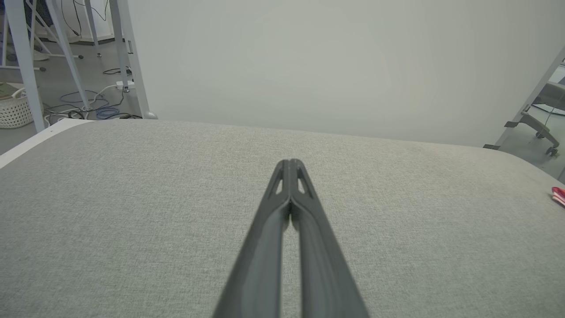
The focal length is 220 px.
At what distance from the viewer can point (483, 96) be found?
627mm

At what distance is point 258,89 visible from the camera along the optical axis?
64.2 centimetres

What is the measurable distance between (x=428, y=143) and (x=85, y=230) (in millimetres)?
649

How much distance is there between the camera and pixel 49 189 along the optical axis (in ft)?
0.828

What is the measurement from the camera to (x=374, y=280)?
0.208 metres

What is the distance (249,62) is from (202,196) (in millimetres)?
449

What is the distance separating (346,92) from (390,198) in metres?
0.413

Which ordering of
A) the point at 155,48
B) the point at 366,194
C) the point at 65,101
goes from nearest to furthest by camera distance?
the point at 366,194 < the point at 155,48 < the point at 65,101

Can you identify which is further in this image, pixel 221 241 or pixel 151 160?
pixel 151 160

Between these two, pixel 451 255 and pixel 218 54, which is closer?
pixel 451 255

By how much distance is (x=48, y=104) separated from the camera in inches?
46.94

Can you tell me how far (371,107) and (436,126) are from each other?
23.4 centimetres

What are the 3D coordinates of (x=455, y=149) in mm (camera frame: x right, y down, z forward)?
(414, -5, 504)

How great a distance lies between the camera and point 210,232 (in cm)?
23.0

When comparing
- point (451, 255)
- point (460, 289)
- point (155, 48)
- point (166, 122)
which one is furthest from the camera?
point (155, 48)

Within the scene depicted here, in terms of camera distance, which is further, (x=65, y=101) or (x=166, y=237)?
(x=65, y=101)

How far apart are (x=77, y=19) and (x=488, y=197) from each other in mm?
3463

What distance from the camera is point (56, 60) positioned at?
1868 millimetres

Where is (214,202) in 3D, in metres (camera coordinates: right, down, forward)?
(-0.082, 0.062, 0.262)

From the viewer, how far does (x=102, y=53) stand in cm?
214.4

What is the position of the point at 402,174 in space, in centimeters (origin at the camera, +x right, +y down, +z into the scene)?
(20.2, 3.8, 36.0)

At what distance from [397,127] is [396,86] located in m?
0.142

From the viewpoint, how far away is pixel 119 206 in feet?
0.799
